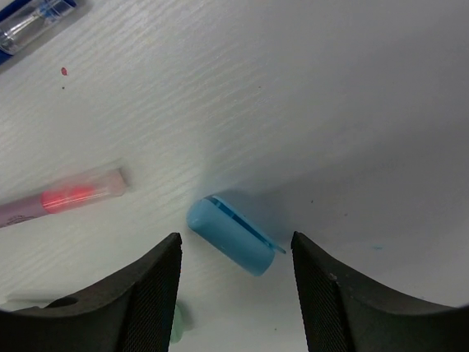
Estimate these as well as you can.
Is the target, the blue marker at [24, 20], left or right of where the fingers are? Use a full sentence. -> To grasp the blue marker at [24, 20], the jaws have to slide left.
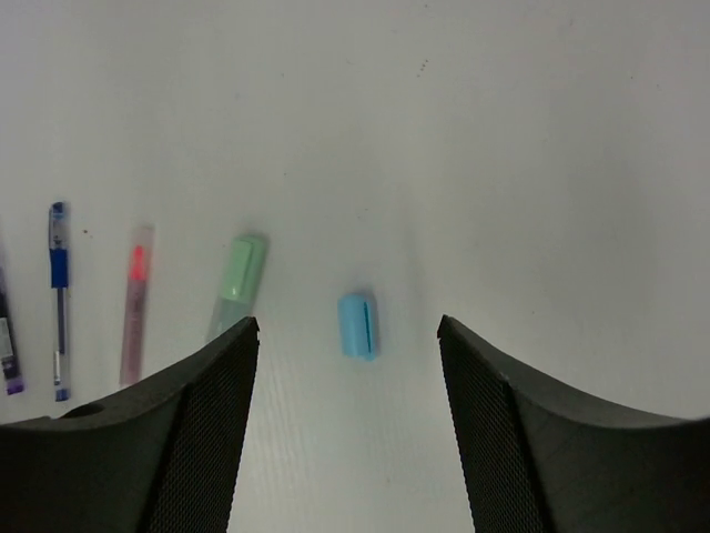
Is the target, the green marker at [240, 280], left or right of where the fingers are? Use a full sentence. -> To grasp the green marker at [240, 280], the jaws have to slide left.
